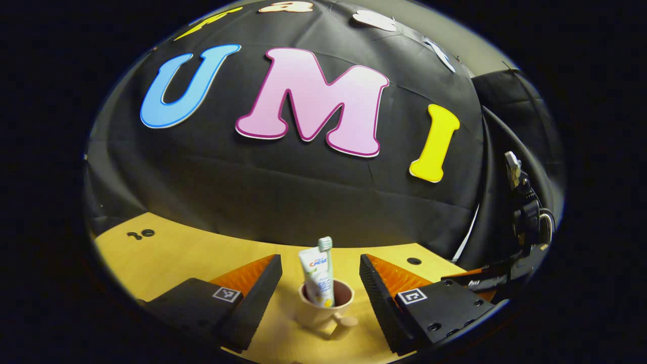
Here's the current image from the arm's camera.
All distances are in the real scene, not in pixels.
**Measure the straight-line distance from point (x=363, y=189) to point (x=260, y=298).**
around 14.8 inches

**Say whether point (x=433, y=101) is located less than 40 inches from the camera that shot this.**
yes

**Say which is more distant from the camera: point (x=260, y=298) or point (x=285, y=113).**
point (x=285, y=113)

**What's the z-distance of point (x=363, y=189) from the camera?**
around 16.3 inches

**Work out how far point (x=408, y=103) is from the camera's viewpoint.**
around 14.8 inches

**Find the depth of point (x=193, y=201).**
around 13.6 inches

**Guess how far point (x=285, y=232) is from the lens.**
around 16.7 inches

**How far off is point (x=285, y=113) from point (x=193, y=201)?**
around 14.4 inches

